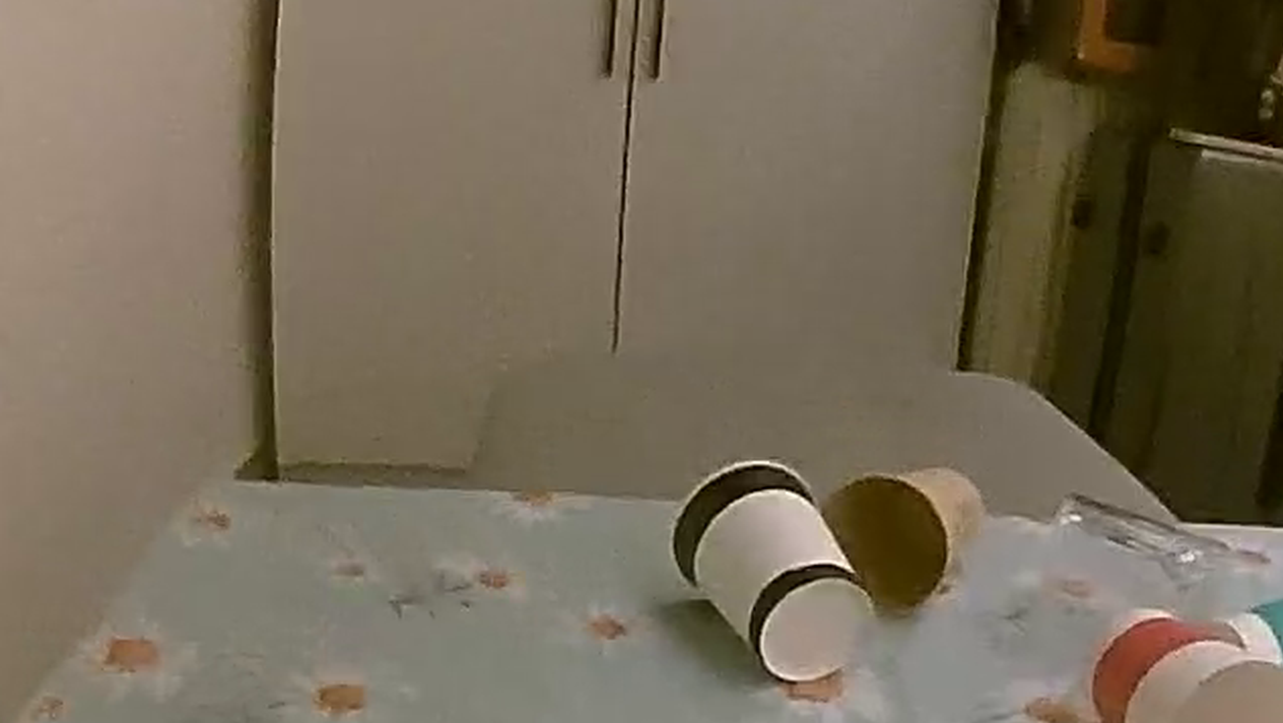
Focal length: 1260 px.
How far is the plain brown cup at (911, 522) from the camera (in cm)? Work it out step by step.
Real size ~ 6.1 cm
Edge pixels: (886, 474), (944, 586)
Apparent size = sqrt((944 - 886)**2 + (586 - 474)**2) = 126 px
Distance from the camera = focal length * real size / apparent size = 1260 * 6.1 / 126 = 61.0 cm
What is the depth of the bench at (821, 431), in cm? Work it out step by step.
Real size ~ 51.3 cm
Edge pixels: (484, 414), (1099, 445)
Apparent size = sqrt((1099 - 484)**2 + (445 - 414)**2) = 616 px
Distance from the camera = focal length * real size / apparent size = 1260 * 51.3 / 616 = 104.9 cm
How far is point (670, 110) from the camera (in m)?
1.644
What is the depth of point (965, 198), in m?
1.752
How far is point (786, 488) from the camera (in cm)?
58.7
